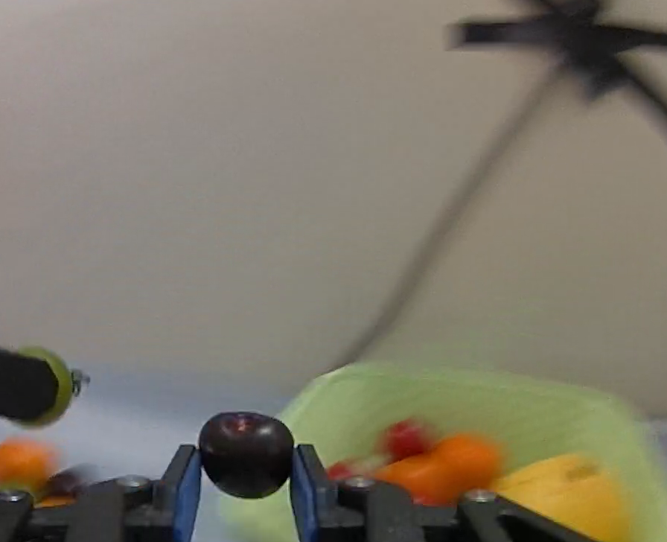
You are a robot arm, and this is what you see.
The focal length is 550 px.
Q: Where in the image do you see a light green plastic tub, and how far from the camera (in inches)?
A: x=539, y=400, 11 inches
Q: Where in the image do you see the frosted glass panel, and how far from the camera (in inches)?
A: Not in view
